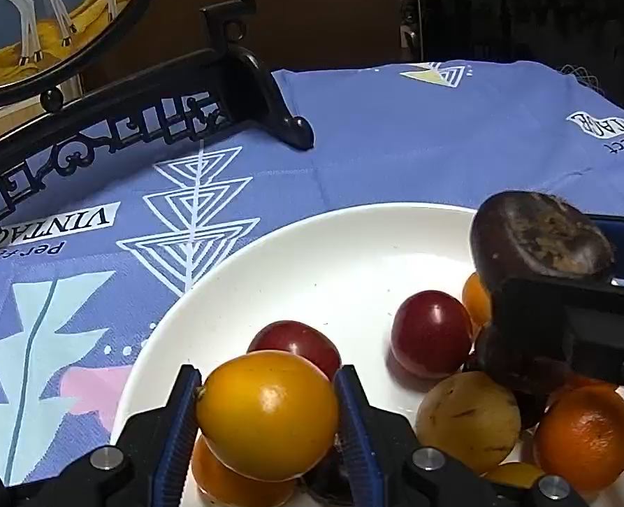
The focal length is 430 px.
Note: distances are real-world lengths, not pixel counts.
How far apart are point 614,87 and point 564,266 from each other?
137.2 cm

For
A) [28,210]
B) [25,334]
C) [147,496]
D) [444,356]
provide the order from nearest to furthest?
1. [147,496]
2. [444,356]
3. [25,334]
4. [28,210]

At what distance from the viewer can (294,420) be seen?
0.323 ft

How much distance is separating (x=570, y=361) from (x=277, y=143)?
1.157 ft

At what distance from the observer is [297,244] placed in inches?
9.02

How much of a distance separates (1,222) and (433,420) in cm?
35.4

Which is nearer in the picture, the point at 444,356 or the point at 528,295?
the point at 528,295

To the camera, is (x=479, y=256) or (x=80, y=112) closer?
(x=479, y=256)

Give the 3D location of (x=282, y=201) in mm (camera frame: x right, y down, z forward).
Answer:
(-22, -39, 319)

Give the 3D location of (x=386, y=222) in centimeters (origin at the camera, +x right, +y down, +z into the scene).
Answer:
(4.2, -1.7, 23.8)

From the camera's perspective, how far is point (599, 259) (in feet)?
0.30

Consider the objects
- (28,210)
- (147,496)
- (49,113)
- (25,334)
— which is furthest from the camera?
(28,210)

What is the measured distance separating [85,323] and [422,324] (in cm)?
19.5

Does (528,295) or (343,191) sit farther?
(343,191)

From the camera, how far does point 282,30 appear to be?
0.96m

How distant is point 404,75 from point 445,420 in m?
0.47

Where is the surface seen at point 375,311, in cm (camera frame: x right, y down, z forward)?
(3.3, 3.0, 22.0)

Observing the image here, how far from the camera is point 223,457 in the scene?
100 mm

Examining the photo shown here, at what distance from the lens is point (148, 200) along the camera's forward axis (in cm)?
33.7

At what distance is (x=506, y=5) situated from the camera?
2.911ft

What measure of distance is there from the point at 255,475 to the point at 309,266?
0.459 feet

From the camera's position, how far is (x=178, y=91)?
0.35m

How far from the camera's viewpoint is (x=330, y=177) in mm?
339
